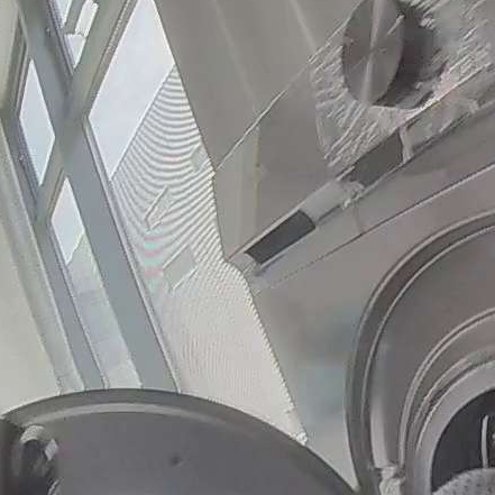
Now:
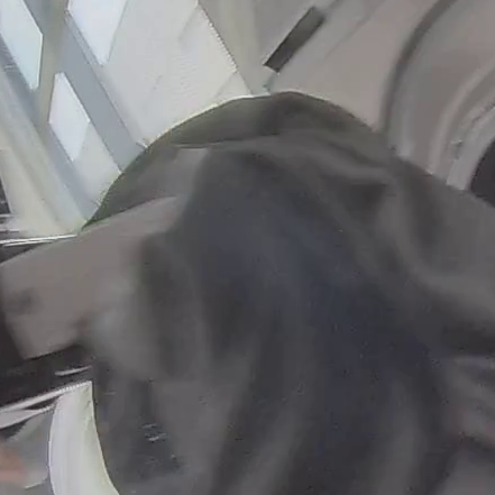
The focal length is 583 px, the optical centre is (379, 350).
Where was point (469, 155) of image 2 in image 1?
[448, 405]
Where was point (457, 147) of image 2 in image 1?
[435, 396]
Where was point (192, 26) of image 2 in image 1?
[195, 167]
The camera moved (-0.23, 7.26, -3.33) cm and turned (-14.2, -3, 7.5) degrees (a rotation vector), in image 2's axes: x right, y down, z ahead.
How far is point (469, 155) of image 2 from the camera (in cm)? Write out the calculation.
Match in image 1: (448, 405)
Lens distortion: too large to triangulate
Estimated depth ≈ 39.7 cm
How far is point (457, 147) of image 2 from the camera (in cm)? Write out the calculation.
Match in image 1: (435, 396)
Lens distortion: too large to triangulate
Estimated depth ≈ 40.3 cm
